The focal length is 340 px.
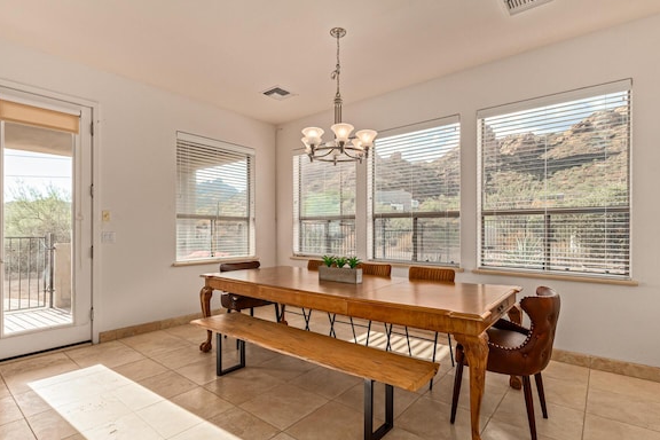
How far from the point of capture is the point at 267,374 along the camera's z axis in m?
2.94

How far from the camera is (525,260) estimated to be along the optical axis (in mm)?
3384

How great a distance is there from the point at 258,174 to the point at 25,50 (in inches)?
115

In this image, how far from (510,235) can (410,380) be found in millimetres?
2312

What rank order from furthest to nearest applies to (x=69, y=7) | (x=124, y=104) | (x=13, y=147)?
(x=124, y=104), (x=13, y=147), (x=69, y=7)

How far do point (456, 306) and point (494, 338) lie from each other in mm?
604

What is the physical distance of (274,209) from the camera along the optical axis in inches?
227

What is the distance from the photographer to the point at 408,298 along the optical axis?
2168mm

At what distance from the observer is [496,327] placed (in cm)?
256

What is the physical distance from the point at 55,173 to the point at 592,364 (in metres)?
5.51

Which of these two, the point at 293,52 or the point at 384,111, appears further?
the point at 384,111

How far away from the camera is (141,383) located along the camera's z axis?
2791 millimetres

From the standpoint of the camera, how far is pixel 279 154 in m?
5.73

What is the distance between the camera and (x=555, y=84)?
3.22m

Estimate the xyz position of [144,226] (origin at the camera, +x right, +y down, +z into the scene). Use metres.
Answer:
(-2.24, 0.08, 4.18)

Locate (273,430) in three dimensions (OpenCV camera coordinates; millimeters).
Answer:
(-352, 1316, 2123)

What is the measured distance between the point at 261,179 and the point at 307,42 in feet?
8.84

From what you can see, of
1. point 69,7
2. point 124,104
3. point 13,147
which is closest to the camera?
point 69,7

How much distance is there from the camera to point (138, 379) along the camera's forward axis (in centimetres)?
285

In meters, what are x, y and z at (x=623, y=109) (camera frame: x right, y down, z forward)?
(2.53, -0.95, 2.92)

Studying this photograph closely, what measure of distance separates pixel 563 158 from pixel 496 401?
2.26m

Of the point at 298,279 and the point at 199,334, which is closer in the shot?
the point at 298,279

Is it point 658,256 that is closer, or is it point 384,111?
point 658,256
